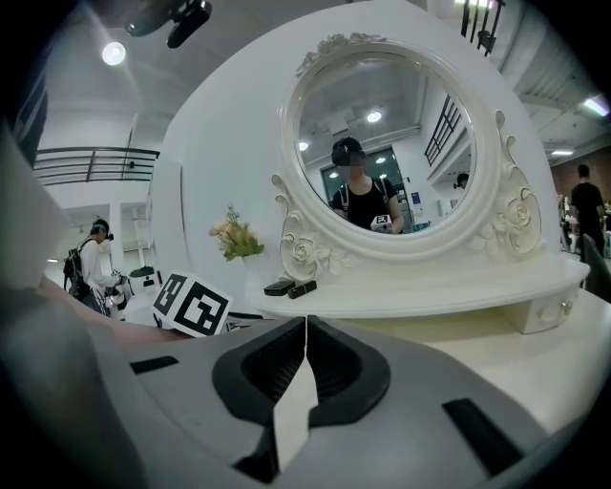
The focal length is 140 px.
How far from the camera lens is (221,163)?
0.603 m

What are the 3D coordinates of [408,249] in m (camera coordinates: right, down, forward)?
(0.195, 0.011, 0.244)

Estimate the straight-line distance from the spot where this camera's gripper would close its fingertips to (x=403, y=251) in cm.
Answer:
24.4

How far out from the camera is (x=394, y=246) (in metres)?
0.255

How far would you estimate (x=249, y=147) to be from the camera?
488mm

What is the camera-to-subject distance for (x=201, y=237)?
2.580 ft

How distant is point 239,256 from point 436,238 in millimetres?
499

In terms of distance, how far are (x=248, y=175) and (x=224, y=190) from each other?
186mm

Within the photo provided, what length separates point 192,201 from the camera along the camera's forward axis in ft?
2.728

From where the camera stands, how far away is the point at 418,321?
0.771ft

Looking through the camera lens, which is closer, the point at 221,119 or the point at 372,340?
the point at 372,340

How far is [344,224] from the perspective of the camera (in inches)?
11.91

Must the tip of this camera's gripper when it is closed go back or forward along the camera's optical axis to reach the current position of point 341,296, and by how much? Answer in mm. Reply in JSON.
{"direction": "forward", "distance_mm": 182}

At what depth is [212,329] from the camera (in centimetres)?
14.2

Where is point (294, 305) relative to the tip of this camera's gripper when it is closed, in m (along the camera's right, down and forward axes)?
(-0.017, 0.070, 0.171)

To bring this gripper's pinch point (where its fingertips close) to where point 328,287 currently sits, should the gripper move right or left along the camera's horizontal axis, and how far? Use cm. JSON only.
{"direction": "right", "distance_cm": 6.2}

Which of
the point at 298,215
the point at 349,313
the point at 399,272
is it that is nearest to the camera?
the point at 349,313

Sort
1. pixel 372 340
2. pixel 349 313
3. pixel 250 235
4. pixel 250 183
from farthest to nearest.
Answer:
pixel 250 183 → pixel 250 235 → pixel 349 313 → pixel 372 340

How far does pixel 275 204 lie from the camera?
455 mm

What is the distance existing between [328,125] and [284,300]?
0.469 m

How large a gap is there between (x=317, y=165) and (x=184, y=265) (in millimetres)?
1213

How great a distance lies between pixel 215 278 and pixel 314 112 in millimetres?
917

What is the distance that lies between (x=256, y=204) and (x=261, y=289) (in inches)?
11.69

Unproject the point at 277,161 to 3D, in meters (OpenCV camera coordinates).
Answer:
(-0.094, -0.266, 0.426)

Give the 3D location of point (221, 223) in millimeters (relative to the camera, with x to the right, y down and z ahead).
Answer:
(-228, -54, 355)

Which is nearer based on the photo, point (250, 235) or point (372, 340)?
point (372, 340)
